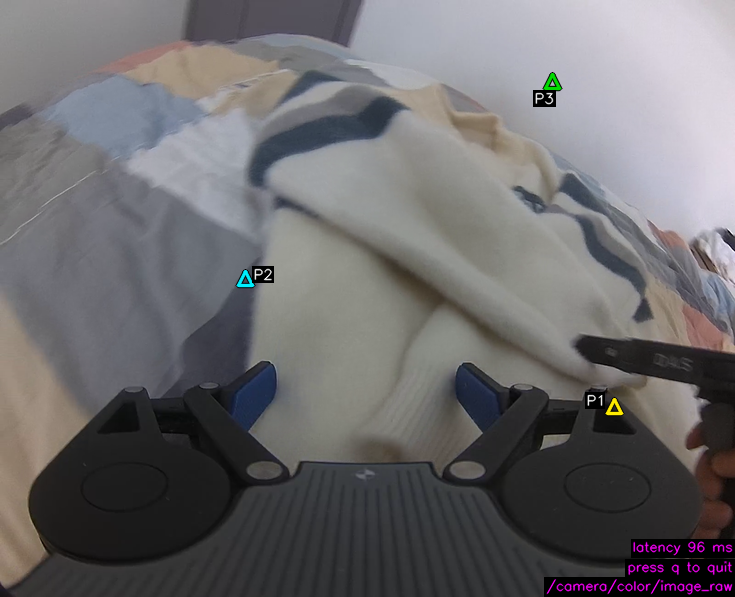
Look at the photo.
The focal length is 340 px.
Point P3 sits 87.6 cm from the camera.
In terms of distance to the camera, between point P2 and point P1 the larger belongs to point P2.
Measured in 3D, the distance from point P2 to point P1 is 19.1 cm.
